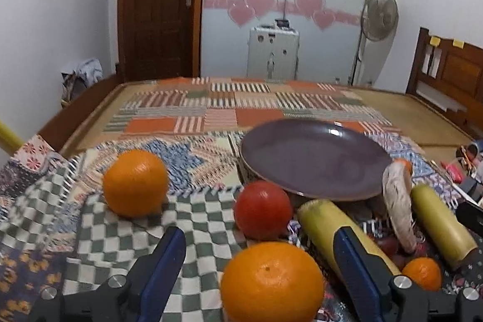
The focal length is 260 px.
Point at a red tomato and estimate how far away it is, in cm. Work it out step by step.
Pixel: (263, 210)
Opposite edges: (252, 240), (273, 183)
Apparent size = √((273 - 252)² + (240 - 183)²) = 61 px
Actual size ≈ 5.0 cm
Distance = focal length × actual size / apparent size = 260 × 5.0 / 61 = 21.3 cm
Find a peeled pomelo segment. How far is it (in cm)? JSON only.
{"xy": [399, 206], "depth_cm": 20.3}
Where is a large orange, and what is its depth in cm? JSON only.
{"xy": [272, 289], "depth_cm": 12.3}
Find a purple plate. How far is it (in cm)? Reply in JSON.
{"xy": [314, 156], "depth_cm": 32.2}
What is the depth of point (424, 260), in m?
0.15
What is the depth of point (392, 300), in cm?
6.5
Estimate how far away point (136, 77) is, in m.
2.48
